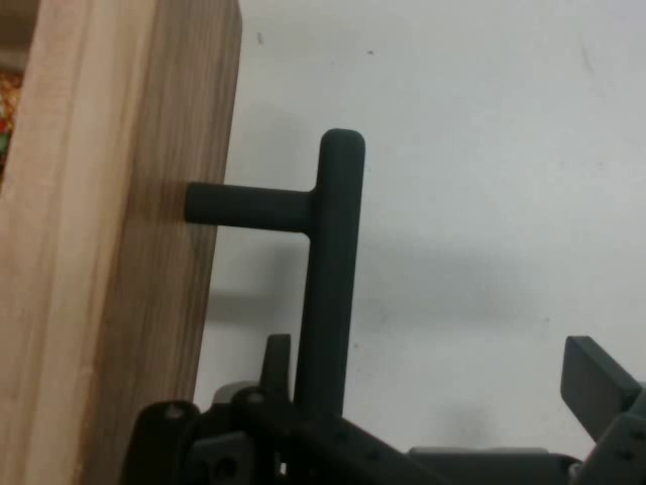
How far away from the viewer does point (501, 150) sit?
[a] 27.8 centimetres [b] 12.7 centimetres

[a] 27.8 centimetres

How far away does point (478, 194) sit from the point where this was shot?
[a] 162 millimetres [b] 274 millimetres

[b] 274 millimetres

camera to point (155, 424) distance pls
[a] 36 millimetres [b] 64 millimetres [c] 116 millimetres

[c] 116 millimetres

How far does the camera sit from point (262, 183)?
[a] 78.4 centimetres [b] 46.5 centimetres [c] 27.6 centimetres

[c] 27.6 centimetres

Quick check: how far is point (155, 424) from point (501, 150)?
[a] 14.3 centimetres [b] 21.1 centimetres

[b] 21.1 centimetres

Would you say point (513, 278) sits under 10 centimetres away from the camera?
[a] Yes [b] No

[b] No

